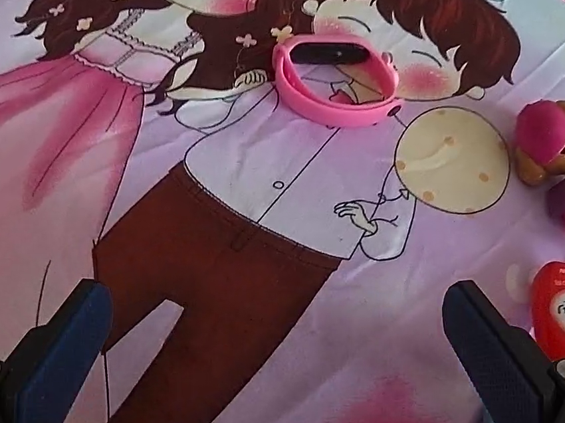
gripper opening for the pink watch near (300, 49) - 0.061 metres.
